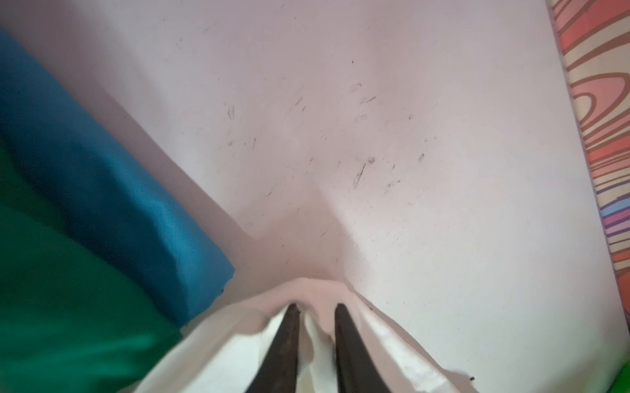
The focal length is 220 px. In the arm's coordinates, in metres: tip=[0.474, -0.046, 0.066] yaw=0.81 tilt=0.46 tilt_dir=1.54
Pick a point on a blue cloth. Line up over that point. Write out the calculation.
Blue cloth: pixel (128, 220)
Where the gripper would land: (285, 263)
Gap right in the picture: about -0.073 m
Gap up in the picture: about 0.038 m
Picture right, in the arm's axes = (cos(yaw), sin(yaw)) = (cos(0.81), sin(0.81)) = (0.689, 0.724)
Picture up, in the arm's axes = (-sin(yaw), cos(yaw)) = (-0.724, 0.689)
Move = gap right * picture right + gap up * picture up = -0.073 * (0.689, 0.724) + 0.038 * (-0.724, 0.689) = (-0.078, -0.027) m
New position = tip + move = (0.474, -0.046) + (-0.078, -0.027) = (0.396, -0.073) m
Distance to move = sqrt((-0.078)^2 + (-0.027)^2) = 0.083 m
Lined up before moving (within 0.02 m)? 0.083 >= 0.02, so no
